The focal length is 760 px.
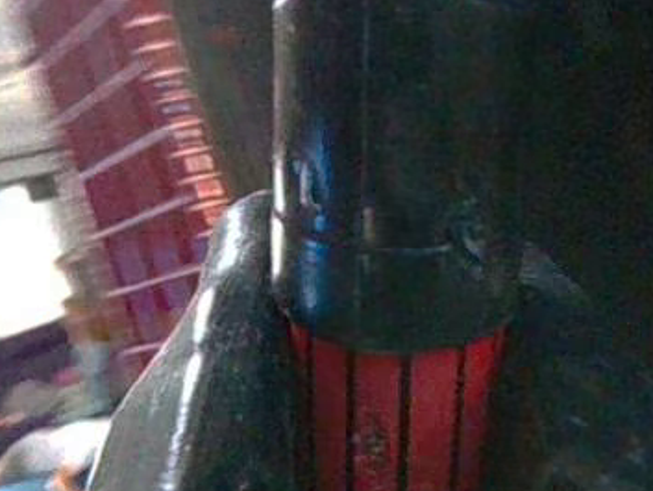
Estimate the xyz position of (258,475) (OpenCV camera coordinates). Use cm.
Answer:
(-0.5, 1.7, 5.8)

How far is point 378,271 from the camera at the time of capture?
62 millimetres

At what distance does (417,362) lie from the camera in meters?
0.07

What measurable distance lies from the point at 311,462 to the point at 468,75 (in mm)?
38

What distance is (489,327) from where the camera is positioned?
0.07m

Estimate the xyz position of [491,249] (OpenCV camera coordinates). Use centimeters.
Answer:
(1.4, 0.0, 6.3)

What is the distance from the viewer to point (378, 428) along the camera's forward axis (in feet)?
0.22

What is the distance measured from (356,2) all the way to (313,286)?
0.02 meters

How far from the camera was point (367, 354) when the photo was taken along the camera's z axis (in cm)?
6.5

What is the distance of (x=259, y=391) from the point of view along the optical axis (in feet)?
0.20

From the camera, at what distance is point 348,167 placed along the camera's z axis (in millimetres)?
61

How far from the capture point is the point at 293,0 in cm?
6.3

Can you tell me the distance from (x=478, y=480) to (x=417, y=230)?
26 mm

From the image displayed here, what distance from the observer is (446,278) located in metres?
0.06

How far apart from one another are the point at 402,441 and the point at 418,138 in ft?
0.09

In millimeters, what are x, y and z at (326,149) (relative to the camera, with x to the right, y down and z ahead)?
(0, -8, 62)
